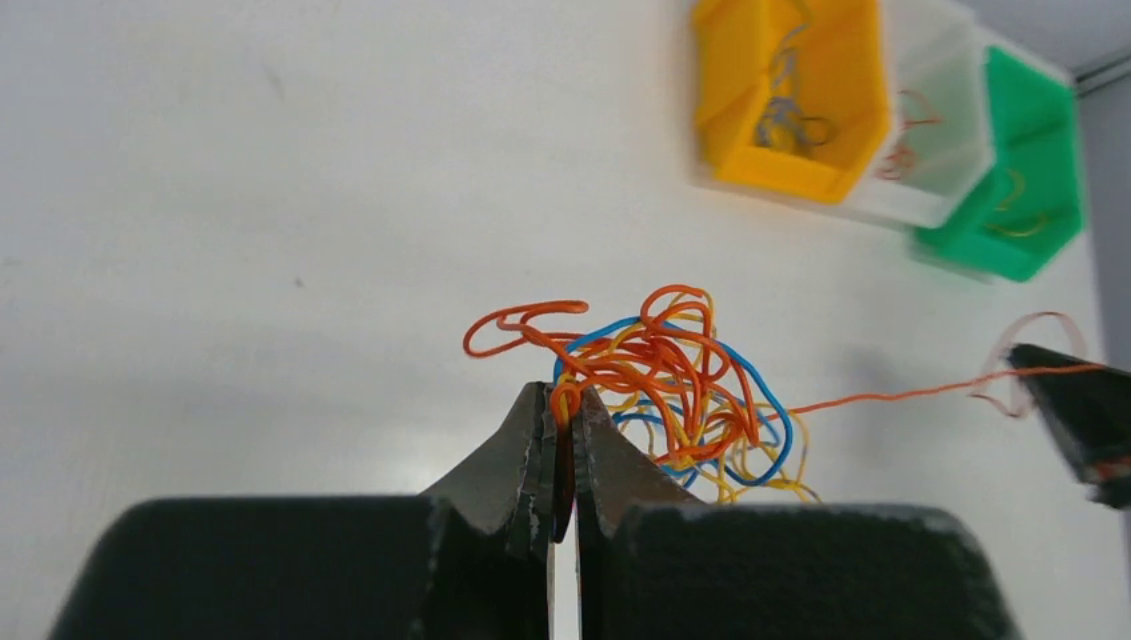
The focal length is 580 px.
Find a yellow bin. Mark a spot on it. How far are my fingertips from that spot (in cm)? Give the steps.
Where the fingertips would meet: at (567, 398), depth: about 14.9 cm
Yellow bin: at (791, 63), depth: about 49.2 cm
Ahead = object depth - fingertip depth = 49.2 - 14.9 = 34.3 cm
Right of the fingertips: about 18.8 cm
Down from the fingertips: about -24.3 cm
Straight-line distance = sqrt(ahead^2 + right^2 + down^2) = sqrt(34.3^2 + 18.8^2 + (-24.3)^2) = 46.0 cm
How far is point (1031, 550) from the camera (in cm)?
51.4
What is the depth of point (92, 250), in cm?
28.3
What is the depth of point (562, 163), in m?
0.395
